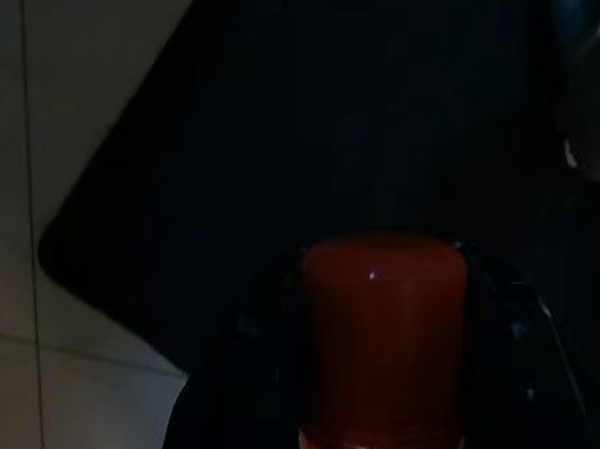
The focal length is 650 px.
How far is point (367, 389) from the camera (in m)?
0.087
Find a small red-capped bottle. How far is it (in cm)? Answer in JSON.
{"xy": [386, 294], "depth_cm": 8.6}
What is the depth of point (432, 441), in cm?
8.9
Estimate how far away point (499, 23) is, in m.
0.583
